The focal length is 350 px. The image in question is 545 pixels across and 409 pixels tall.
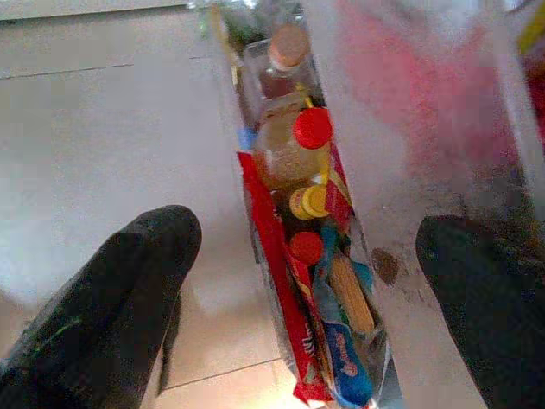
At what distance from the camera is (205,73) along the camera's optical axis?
66.6 cm

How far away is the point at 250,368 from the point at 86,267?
614 mm

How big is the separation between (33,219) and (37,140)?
0.449 feet

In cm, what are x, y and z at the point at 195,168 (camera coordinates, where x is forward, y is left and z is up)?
(63.2, 13.9, 6.6)

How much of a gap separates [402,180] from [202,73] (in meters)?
0.627

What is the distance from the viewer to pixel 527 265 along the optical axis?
0.217ft

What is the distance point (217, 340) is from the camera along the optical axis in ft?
2.008

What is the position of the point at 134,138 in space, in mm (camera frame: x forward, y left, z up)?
(633, 252, 120)

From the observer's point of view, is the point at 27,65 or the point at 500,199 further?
the point at 27,65

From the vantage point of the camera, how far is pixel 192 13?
26.43 inches

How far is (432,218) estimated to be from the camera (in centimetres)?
9.6

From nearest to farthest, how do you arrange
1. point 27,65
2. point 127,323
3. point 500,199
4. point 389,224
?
point 127,323, point 500,199, point 389,224, point 27,65

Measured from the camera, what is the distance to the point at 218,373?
1.978 ft

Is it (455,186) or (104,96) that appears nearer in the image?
(455,186)

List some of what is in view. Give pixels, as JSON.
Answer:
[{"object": "lowest door bin", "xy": [318, 279]}]

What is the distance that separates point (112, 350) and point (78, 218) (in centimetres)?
62.9

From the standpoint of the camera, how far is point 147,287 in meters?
0.071

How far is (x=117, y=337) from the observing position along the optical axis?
2.42 inches
